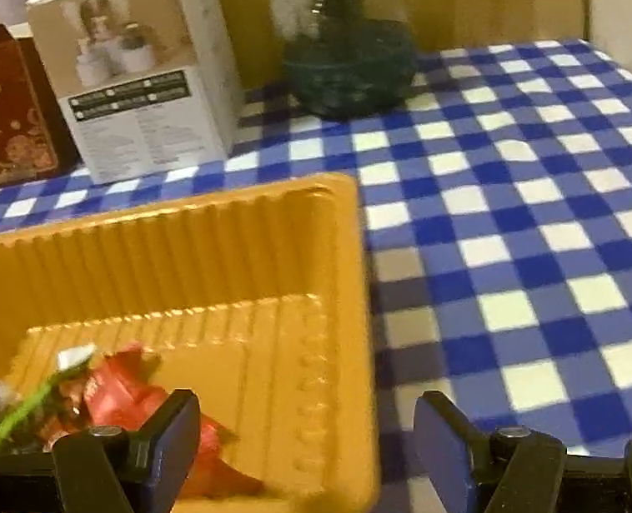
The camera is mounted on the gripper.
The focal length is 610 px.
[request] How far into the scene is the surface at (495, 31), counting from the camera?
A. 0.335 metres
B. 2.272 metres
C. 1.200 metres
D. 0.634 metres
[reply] D
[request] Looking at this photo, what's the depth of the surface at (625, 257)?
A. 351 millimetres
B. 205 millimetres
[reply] A
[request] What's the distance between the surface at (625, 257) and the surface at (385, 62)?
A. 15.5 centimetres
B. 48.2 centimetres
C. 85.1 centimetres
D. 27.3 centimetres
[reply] D
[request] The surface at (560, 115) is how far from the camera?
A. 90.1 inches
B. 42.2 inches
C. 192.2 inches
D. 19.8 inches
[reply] D
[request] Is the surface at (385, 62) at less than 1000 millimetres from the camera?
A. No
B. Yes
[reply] B
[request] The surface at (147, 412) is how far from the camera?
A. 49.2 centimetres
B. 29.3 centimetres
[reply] B
